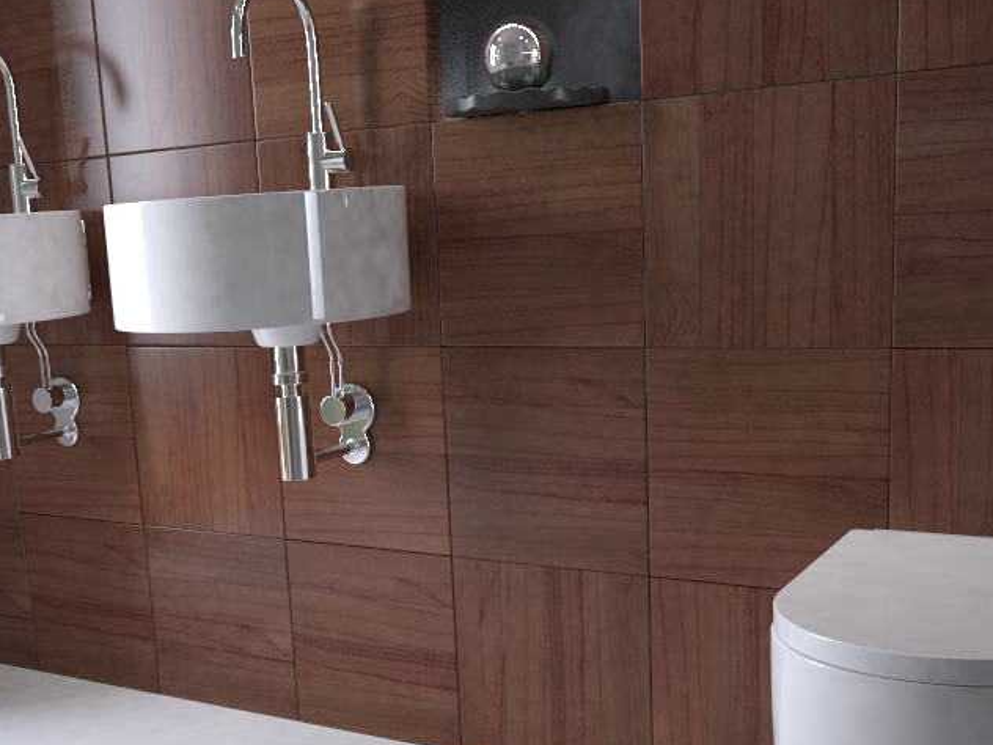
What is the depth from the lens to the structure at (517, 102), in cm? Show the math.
Edges: (444, 107), (609, 91)
Actual size parallel to the image plane ≈ 22.5 cm
Apparent size = √((609 − 444)² + (107 − 91)²) = 166 px
Focal length ≈ 1390 px
Depth = focal length × actual size / apparent size = 1390 × 22.5 / 166 = 188.4 cm
